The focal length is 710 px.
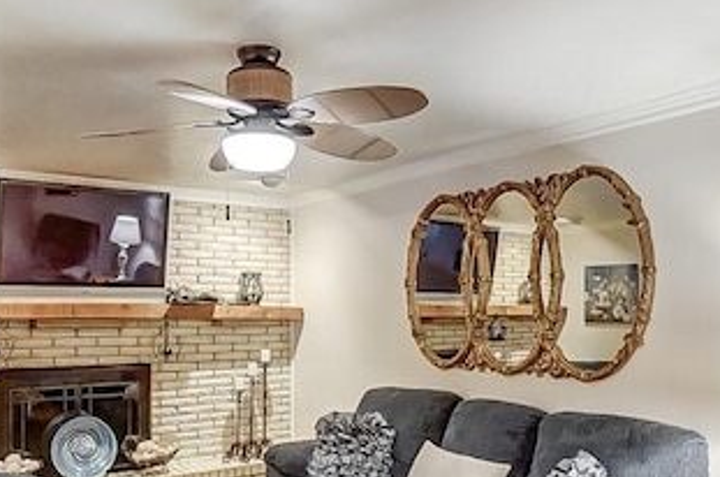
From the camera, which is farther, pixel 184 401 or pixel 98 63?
pixel 184 401

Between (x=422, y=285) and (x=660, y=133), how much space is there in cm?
171

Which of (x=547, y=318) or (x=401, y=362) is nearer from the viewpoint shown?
(x=547, y=318)

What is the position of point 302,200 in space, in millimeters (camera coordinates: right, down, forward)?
(-486, -293, 5857)

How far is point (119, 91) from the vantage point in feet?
10.2

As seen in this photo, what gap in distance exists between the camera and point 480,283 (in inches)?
170

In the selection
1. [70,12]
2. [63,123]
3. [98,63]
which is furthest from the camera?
[63,123]

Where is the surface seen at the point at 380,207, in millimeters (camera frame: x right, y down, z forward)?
(132, -200, 5068)

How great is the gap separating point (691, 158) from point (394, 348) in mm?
2214

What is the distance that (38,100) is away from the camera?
10.5 feet

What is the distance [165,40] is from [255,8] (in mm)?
438

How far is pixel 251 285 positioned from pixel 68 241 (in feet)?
4.85

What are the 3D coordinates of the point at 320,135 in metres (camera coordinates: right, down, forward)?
(-0.16, -0.39, 2.81)

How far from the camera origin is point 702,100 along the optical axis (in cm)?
328

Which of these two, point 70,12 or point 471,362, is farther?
point 471,362

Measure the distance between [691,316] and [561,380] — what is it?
78 centimetres

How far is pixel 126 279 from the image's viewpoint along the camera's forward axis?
495 centimetres

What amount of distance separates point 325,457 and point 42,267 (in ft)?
7.55

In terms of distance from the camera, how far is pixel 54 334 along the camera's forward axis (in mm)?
4727

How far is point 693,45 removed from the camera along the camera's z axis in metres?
2.78

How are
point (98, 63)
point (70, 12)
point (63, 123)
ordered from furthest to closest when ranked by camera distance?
1. point (63, 123)
2. point (98, 63)
3. point (70, 12)

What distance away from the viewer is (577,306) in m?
3.77

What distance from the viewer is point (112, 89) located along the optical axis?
120 inches
